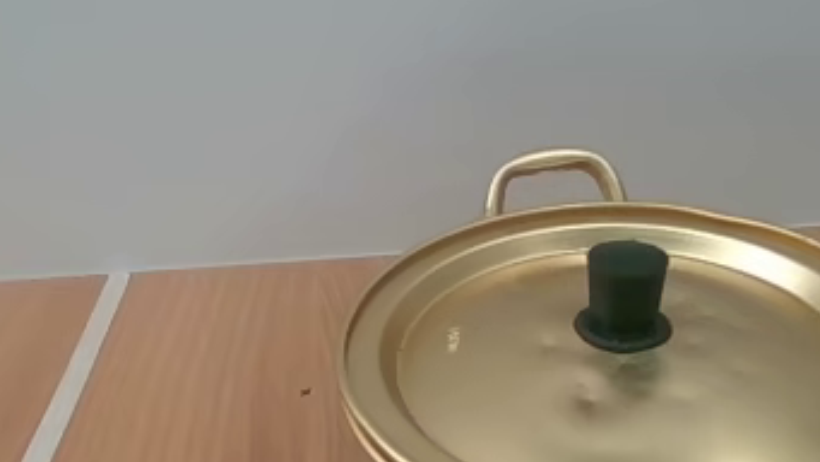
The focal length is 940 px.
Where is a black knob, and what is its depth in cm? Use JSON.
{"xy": [628, 297], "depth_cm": 25.8}
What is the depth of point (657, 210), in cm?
33.7
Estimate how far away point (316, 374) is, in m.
0.40
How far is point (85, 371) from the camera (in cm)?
40.8
